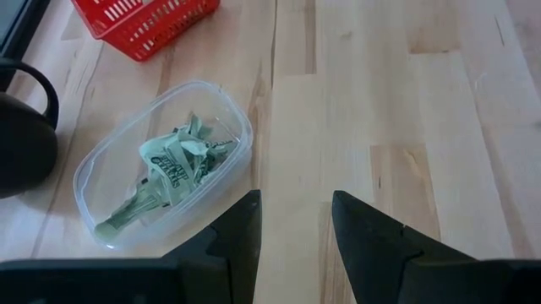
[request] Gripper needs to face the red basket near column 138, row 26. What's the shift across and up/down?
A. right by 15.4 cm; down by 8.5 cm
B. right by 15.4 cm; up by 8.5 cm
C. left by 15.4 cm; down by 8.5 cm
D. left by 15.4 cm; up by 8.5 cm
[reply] D. left by 15.4 cm; up by 8.5 cm
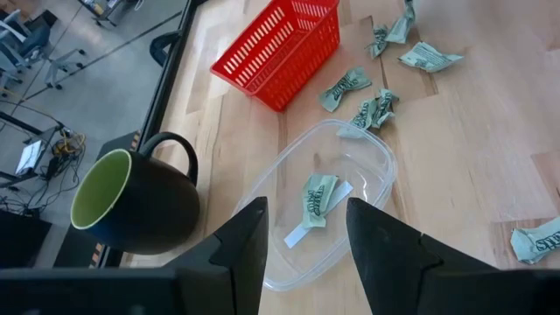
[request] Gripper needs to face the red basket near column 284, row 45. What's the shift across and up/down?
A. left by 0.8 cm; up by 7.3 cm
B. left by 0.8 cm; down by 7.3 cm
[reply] A. left by 0.8 cm; up by 7.3 cm
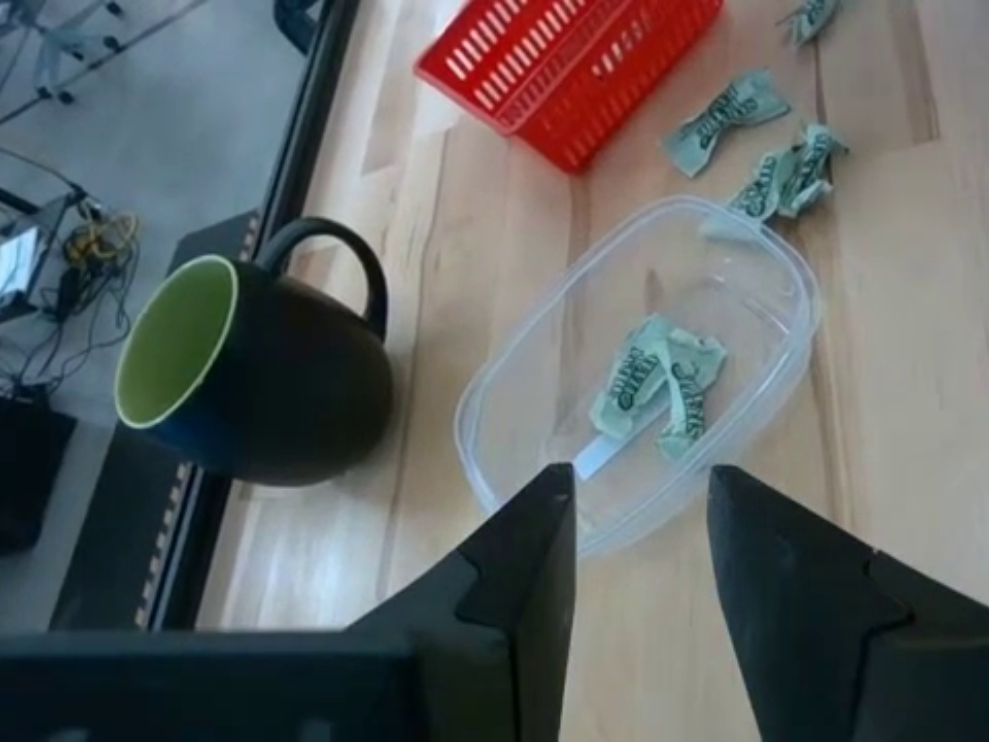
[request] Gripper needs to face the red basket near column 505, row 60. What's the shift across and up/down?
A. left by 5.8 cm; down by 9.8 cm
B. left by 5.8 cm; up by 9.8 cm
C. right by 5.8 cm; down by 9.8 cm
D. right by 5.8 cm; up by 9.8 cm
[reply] B. left by 5.8 cm; up by 9.8 cm
